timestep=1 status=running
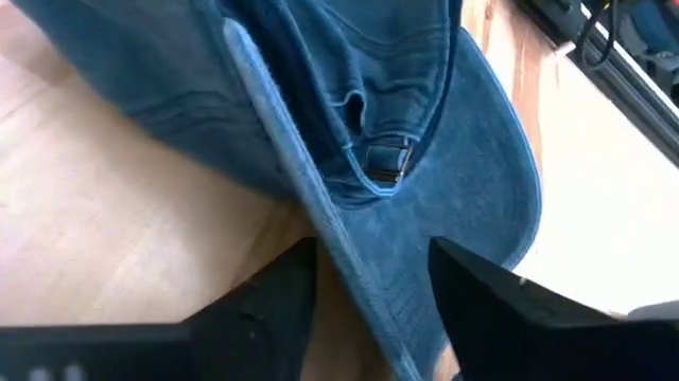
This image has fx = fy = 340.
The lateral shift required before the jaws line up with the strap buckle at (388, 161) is 0.01 m right.
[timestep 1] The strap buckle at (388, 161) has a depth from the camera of 0.16 m.
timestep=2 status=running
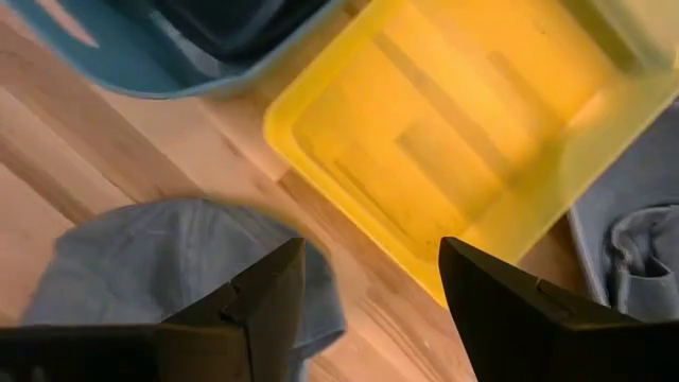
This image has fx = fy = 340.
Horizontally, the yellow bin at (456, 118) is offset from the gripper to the right.
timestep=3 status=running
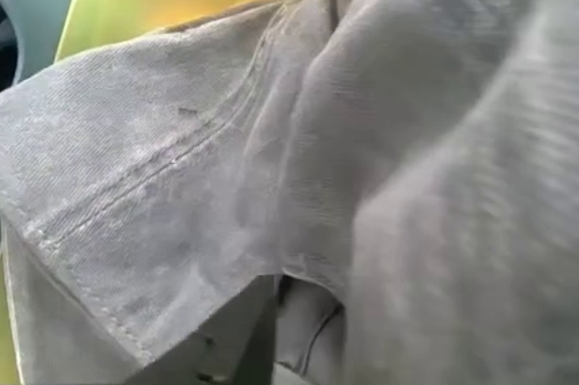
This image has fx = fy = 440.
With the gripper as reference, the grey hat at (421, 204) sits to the right.
